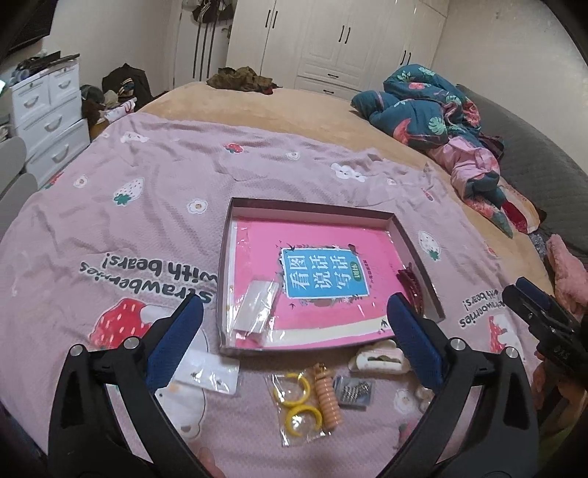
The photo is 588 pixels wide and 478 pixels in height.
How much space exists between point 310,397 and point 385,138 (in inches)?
43.00

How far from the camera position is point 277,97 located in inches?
42.37

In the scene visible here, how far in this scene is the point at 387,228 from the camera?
0.418 meters

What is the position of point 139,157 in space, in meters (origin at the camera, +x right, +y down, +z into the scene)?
(-0.344, -0.171, 0.400)

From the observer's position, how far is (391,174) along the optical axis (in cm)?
60.5

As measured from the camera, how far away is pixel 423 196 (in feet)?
1.748

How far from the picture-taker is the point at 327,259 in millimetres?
333

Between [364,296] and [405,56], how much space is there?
9.571ft

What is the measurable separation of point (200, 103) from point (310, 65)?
1.814 metres

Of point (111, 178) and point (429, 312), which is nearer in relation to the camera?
point (429, 312)

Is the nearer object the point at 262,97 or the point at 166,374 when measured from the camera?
the point at 166,374

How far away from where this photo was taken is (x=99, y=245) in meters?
0.244

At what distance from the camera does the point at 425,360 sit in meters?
0.066

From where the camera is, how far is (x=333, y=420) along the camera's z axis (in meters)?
0.158

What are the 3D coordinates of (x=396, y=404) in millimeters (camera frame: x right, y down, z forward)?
(125, 206, 195)

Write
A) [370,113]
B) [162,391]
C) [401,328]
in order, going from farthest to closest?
[370,113]
[162,391]
[401,328]

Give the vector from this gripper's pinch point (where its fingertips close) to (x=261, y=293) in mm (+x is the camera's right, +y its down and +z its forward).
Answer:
(-38, 35, 127)

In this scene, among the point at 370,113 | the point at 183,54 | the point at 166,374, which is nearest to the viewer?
the point at 166,374

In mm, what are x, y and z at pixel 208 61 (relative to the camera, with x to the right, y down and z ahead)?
(-1137, -2300, 2197)

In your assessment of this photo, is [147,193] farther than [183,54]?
No

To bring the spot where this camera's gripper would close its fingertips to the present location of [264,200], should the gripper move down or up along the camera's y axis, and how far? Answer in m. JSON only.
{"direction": "up", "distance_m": 0.087}

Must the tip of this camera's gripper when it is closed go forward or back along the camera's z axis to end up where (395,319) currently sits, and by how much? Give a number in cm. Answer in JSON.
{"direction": "back", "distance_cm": 3.1}

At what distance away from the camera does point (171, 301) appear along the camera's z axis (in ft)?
0.767

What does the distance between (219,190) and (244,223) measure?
89 mm

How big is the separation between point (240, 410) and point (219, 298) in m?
0.121

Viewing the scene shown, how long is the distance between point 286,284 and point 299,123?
696mm

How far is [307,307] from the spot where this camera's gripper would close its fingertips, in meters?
0.156
